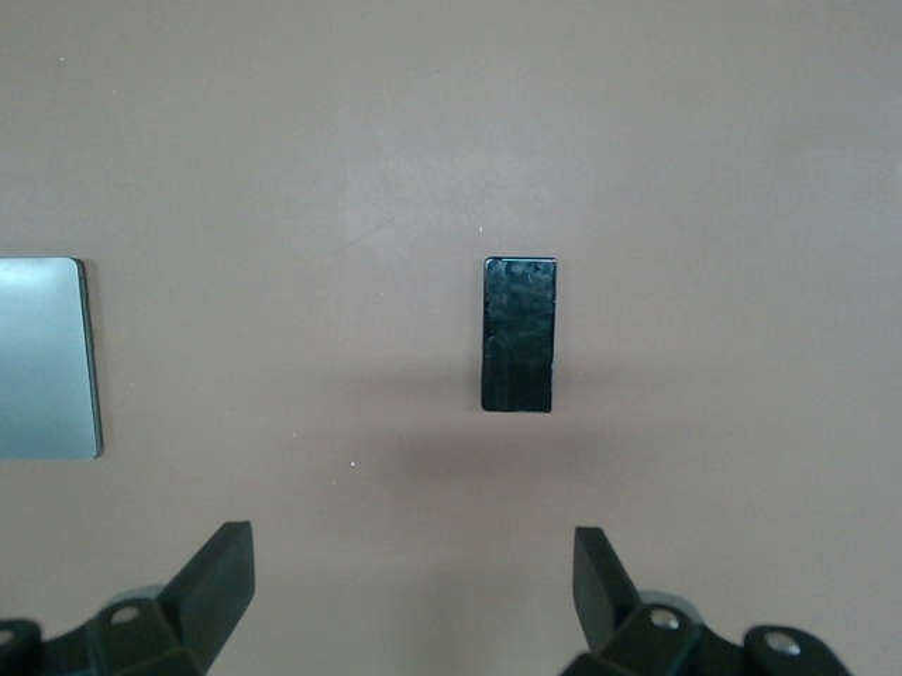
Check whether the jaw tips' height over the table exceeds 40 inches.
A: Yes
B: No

B

